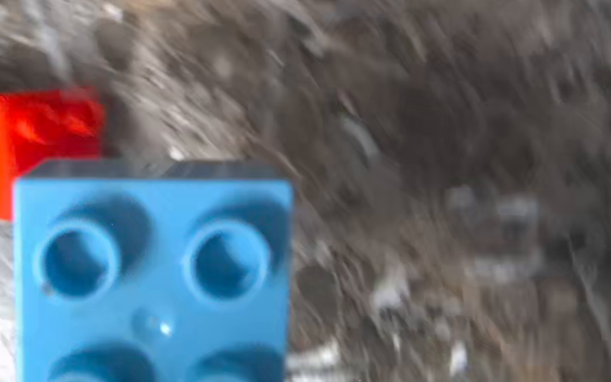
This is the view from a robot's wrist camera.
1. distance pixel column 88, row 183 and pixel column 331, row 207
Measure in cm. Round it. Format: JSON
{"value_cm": 13}
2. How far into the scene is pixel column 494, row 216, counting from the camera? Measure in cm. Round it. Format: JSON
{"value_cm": 19}
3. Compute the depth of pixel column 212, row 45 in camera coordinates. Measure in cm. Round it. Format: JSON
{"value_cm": 16}
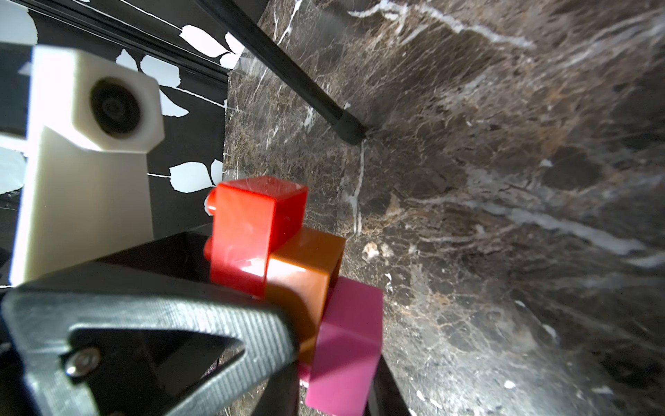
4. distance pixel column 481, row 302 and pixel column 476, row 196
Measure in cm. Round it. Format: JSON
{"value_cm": 5}
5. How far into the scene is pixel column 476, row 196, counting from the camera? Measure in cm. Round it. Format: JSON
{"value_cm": 12}
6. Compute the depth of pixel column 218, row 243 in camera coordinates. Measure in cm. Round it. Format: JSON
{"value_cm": 7}
